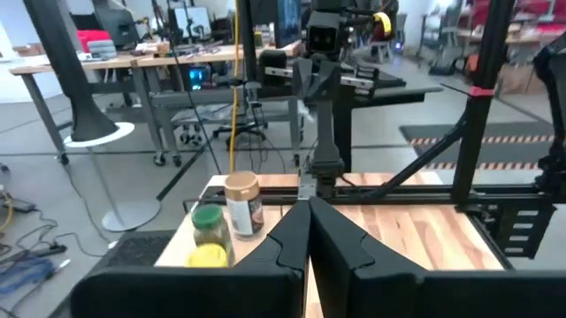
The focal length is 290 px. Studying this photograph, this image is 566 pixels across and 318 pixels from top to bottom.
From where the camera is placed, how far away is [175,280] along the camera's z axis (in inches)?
1.36

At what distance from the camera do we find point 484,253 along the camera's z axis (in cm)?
62.3

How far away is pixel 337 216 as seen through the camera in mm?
86

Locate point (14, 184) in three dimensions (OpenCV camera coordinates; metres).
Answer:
(-2.627, 0.214, 2.750)

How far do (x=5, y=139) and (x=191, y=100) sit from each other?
304.2cm

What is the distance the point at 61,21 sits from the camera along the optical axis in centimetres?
152.8

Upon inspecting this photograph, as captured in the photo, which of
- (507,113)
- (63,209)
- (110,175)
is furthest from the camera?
(507,113)

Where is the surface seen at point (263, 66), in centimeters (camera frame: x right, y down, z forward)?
(-3.4, -15.2, 45.6)

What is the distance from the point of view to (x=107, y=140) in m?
1.737

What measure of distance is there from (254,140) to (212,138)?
1.679 ft

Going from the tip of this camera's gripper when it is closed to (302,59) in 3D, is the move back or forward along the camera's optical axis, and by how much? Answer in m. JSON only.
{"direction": "forward", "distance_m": 0.313}

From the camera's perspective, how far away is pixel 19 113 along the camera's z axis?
4.504 meters

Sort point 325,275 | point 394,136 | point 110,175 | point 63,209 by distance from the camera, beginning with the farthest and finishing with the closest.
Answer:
point 394,136 → point 110,175 → point 63,209 → point 325,275

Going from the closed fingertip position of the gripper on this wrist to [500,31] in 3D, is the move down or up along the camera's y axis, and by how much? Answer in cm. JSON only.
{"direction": "up", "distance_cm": 29.5}

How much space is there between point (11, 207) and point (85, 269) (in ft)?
4.021

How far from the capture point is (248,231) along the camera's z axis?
513 millimetres

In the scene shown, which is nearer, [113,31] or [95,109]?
[95,109]

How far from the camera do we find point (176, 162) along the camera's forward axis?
2824 millimetres

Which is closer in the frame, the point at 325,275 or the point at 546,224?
the point at 325,275

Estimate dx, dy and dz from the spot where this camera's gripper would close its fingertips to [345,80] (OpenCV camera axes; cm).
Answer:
(8.2, -14.4, 33.1)

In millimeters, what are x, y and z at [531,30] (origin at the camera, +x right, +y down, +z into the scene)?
(3224, -1731, 3724)

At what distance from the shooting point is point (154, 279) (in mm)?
35

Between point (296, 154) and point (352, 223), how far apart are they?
270.9cm

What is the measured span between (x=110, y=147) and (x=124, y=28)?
1.397m

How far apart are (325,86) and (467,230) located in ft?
1.809

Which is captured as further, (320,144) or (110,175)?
(110,175)

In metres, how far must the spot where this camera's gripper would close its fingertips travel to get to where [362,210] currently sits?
0.720
